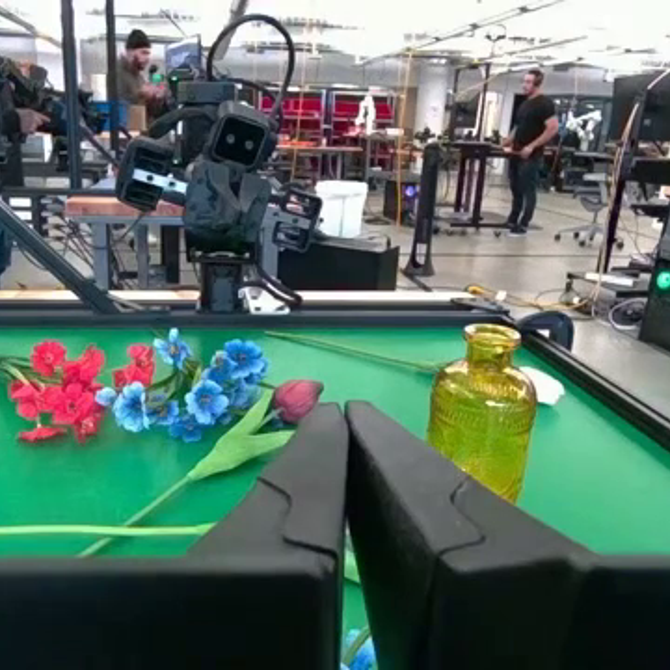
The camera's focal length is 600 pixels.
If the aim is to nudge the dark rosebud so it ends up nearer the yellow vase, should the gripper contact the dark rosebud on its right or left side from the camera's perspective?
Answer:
Left
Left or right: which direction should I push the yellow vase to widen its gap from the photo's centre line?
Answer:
Right
